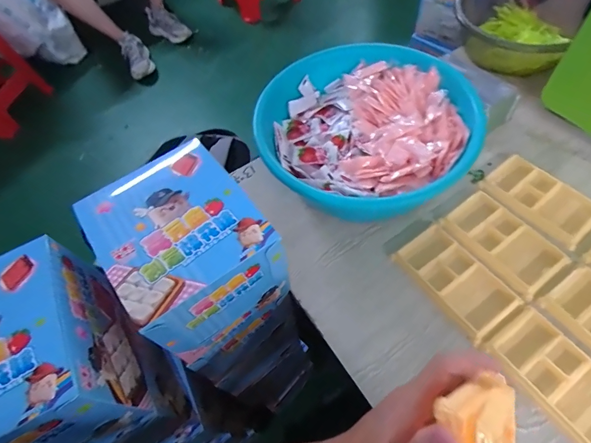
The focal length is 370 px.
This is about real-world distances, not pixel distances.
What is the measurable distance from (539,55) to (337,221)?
427mm

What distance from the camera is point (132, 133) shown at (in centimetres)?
169.9

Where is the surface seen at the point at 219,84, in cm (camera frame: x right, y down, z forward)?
(-38.6, -69.6, 187.7)

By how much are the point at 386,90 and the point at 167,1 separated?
161.8 centimetres

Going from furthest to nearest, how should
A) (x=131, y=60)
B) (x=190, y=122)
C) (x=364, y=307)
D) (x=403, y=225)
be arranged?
(x=190, y=122)
(x=131, y=60)
(x=403, y=225)
(x=364, y=307)

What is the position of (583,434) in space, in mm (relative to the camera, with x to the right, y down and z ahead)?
(271, 200, 339)

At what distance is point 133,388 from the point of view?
0.370 metres

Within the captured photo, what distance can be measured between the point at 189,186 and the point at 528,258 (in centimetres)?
40.4

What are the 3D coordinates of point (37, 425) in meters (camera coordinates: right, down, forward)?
(-0.197, 0.156, 0.286)

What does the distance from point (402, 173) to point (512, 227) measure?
165 millimetres

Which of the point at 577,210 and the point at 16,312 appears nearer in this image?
the point at 16,312

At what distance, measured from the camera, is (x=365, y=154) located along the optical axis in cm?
46.0

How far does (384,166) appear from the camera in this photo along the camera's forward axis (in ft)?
1.466

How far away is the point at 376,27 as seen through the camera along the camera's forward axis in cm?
225.7

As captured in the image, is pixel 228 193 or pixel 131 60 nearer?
pixel 228 193

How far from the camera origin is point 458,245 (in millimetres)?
453

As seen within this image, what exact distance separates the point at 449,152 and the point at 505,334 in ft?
0.701

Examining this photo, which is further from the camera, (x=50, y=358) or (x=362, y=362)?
(x=362, y=362)

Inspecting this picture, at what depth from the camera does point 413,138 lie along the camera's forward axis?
1.468ft

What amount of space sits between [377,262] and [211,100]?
66.36 inches

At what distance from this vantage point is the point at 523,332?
0.394 metres

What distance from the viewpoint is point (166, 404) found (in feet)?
1.402

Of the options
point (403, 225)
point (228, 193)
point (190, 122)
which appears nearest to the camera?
point (228, 193)
